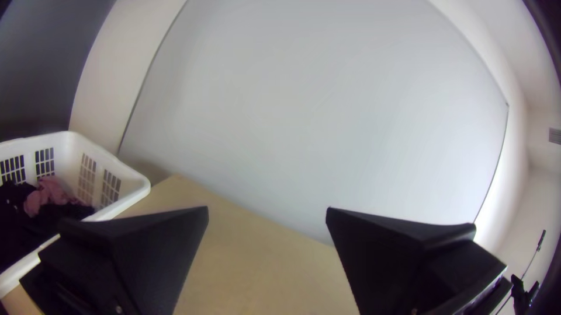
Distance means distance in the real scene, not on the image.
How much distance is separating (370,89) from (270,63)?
1.151 feet

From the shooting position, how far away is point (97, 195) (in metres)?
0.441

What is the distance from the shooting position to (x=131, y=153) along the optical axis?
71.0cm

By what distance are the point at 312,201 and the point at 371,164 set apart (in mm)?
252

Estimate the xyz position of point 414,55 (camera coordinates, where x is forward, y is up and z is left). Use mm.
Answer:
(548, 416, -577)

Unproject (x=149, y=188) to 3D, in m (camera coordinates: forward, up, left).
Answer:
(0.418, -0.065, 0.277)

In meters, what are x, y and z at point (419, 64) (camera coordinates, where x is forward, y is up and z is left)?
(0.554, 0.382, -0.601)

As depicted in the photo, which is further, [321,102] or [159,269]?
[321,102]

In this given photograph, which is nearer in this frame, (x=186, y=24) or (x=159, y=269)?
(x=159, y=269)

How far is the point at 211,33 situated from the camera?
597 mm

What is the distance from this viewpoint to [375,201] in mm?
678

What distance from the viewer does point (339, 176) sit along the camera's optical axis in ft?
2.186

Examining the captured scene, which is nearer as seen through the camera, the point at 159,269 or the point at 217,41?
the point at 159,269

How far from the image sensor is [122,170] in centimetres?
43.0

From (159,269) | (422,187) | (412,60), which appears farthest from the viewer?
(422,187)

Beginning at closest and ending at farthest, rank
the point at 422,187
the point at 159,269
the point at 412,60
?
the point at 159,269 < the point at 412,60 < the point at 422,187

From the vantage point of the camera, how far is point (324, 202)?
2.260 ft

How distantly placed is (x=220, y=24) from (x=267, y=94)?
328 millimetres

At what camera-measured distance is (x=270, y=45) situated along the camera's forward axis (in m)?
0.594

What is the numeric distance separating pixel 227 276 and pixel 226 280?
11 mm

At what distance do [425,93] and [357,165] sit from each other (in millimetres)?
422

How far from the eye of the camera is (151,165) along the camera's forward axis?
2.329 ft

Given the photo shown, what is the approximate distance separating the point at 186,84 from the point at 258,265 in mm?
617
